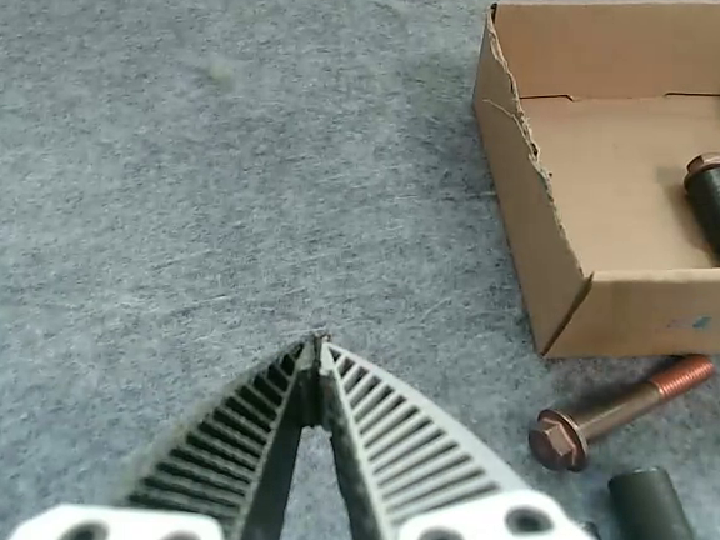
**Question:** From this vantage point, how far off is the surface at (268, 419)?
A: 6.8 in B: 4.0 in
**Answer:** B: 4.0 in

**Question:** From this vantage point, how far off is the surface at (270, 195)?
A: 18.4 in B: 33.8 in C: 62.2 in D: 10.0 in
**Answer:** D: 10.0 in

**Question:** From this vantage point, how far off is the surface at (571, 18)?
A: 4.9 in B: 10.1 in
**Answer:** B: 10.1 in

